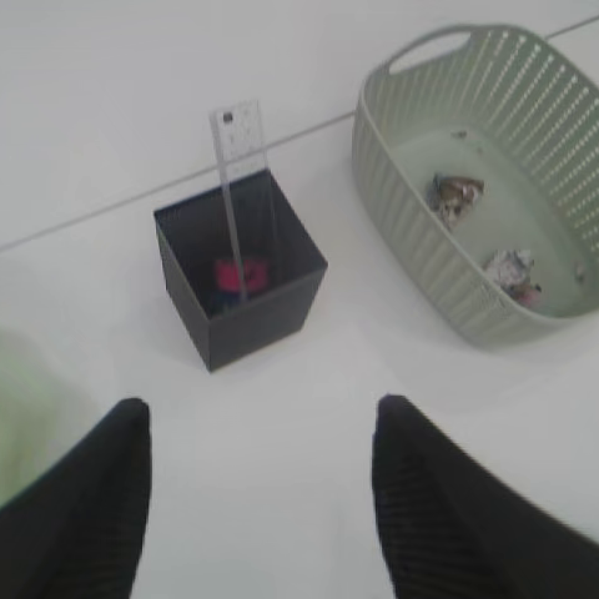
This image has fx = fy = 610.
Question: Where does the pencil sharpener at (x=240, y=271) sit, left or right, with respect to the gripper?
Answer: Left.

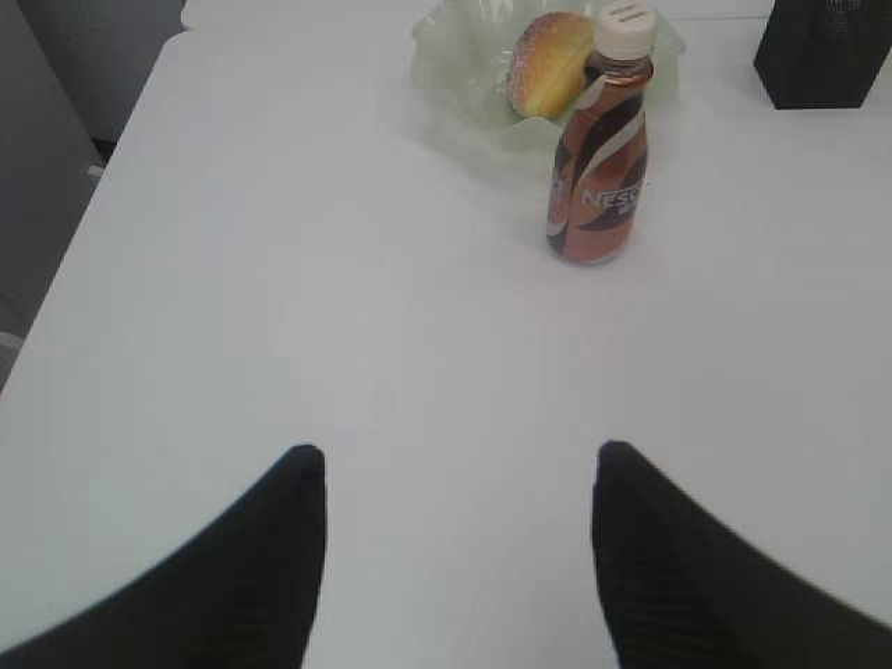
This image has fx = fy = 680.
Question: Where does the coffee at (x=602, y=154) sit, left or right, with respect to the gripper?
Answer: Right.

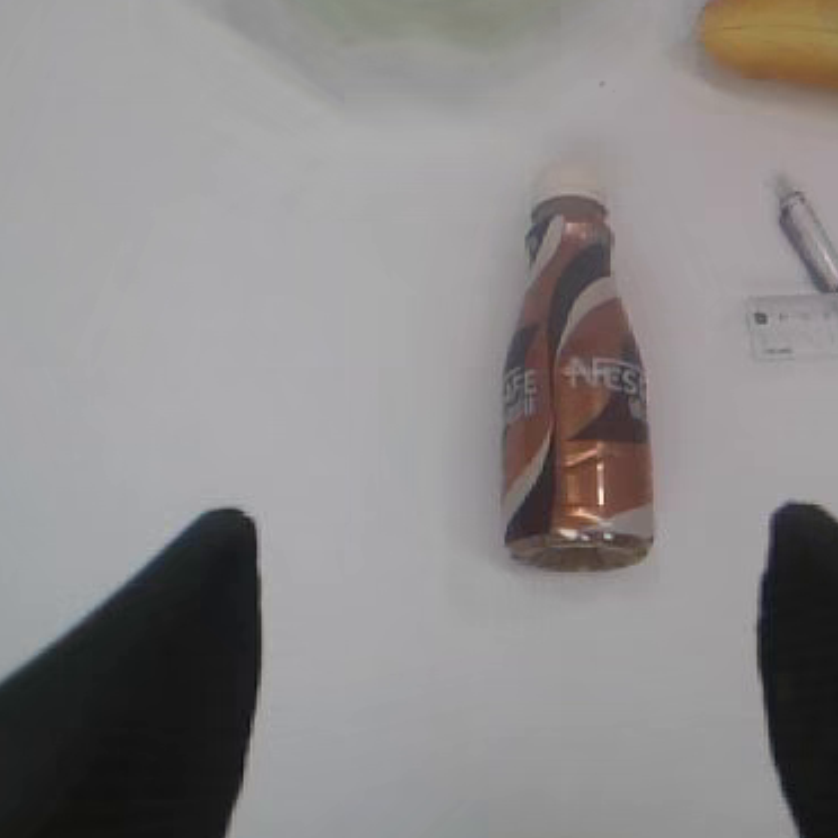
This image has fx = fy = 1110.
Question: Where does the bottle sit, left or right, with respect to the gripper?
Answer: Right.

